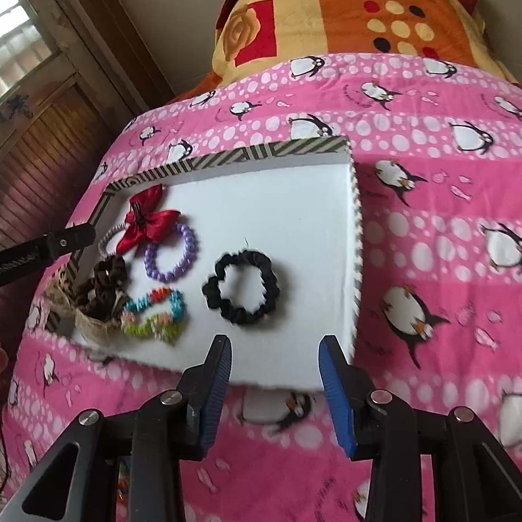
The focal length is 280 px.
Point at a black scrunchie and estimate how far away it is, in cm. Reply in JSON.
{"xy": [233, 314], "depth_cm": 21.8}
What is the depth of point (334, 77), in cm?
31.3
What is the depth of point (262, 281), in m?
0.222
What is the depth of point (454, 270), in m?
0.190
